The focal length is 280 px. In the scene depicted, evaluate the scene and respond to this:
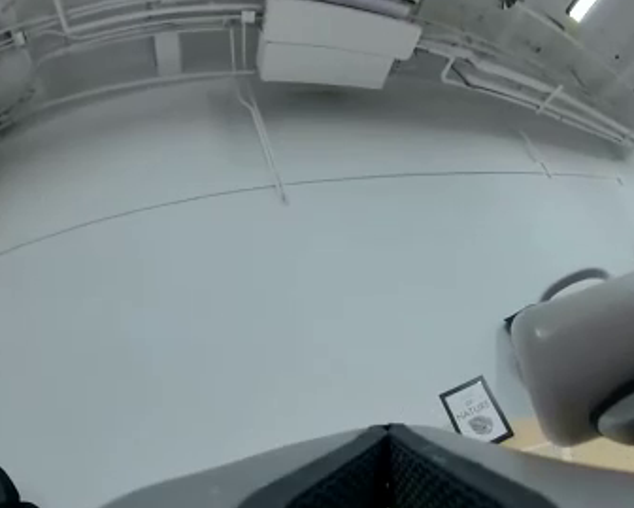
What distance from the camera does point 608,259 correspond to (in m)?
1.592

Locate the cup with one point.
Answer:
[621, 352]

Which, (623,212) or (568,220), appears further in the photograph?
(623,212)

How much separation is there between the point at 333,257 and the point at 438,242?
560 mm

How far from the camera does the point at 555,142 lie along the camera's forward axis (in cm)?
227.3

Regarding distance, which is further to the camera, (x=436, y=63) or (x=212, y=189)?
(x=436, y=63)

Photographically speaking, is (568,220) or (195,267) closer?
(195,267)

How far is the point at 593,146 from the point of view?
8.566ft

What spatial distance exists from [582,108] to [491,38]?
3.858 feet

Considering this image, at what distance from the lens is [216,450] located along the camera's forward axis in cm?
81.7

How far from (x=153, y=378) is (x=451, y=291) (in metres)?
1.272

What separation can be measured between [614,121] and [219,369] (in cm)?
466.5

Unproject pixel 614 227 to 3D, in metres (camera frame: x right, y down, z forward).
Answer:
(2.793, -0.352, 1.836)

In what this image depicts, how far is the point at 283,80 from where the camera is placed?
5.006 feet

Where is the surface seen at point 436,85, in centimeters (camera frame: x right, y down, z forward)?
(96.5, -148.5, 216.2)

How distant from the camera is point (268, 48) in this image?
52.99 inches

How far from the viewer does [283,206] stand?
130.9 cm

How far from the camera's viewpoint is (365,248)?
1.263 m
